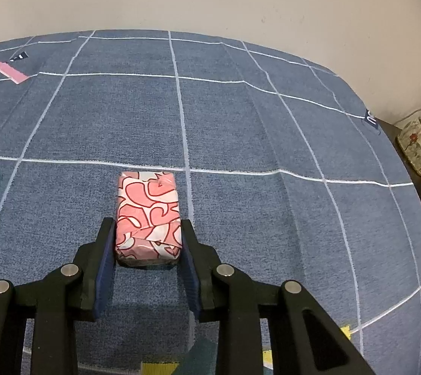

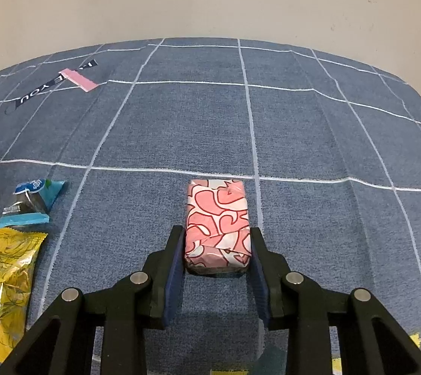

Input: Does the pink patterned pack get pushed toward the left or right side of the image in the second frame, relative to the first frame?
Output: right
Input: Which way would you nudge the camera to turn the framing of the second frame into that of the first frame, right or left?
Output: right
